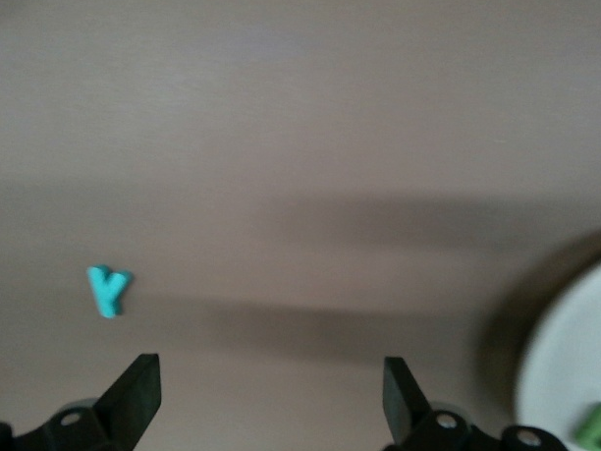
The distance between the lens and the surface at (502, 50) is 20.5 centimeters.
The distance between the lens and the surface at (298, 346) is 25.0 centimeters.
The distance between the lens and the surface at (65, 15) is 21.8 centimeters.
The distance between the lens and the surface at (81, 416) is 10.7 centimeters.
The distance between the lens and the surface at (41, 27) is 22.0 centimeters.
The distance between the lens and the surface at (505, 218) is 22.3 centimeters.
